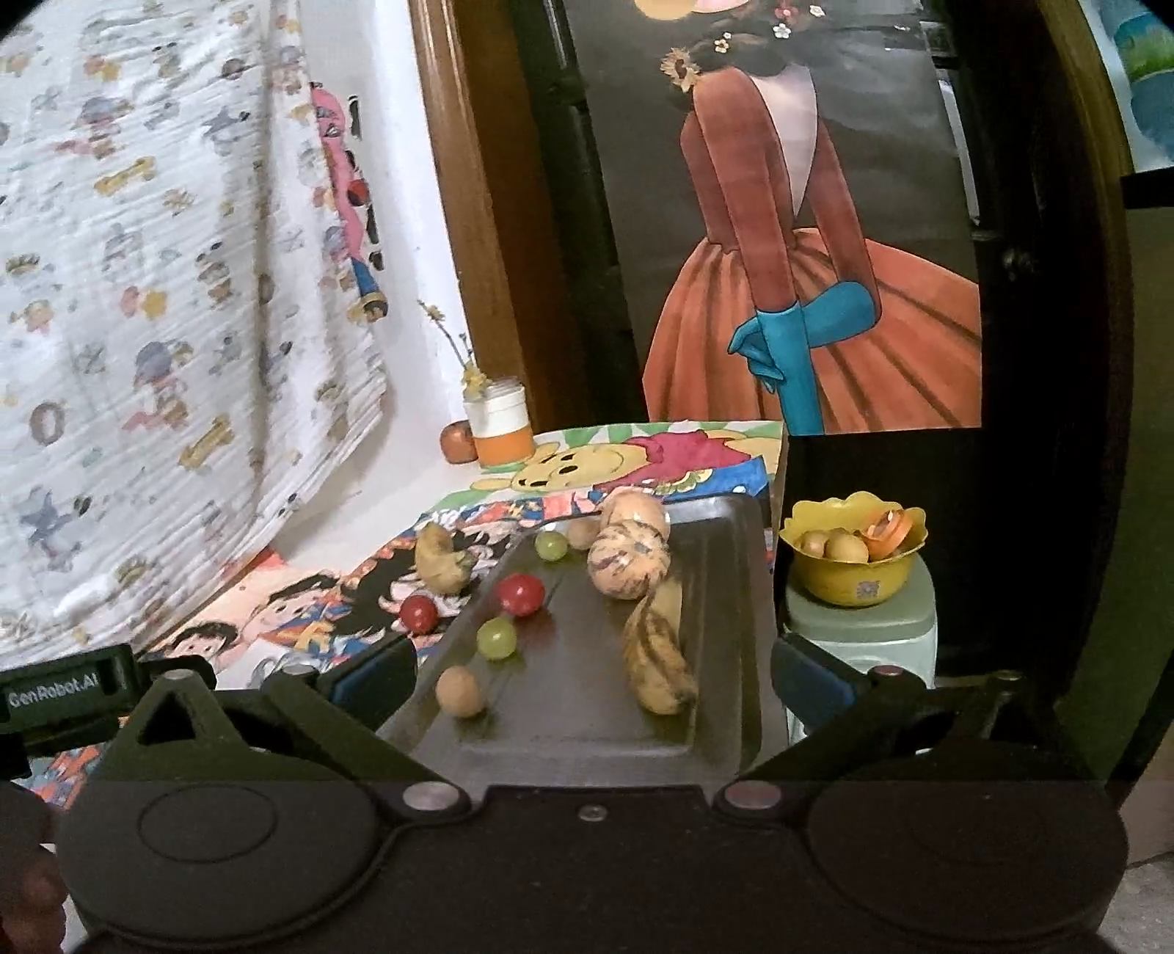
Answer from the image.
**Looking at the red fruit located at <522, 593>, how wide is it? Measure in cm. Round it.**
Looks like 3 centimetres.

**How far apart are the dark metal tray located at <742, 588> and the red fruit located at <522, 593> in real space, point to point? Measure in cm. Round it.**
They're about 14 centimetres apart.

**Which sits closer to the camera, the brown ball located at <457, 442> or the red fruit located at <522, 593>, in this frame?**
The closer one is the red fruit.

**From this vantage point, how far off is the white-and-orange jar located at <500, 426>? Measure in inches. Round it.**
Maybe 27 inches.

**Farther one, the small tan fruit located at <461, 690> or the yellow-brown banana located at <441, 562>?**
The yellow-brown banana is further away.

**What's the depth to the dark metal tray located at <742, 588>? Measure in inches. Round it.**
Roughly 13 inches from the viewpoint.

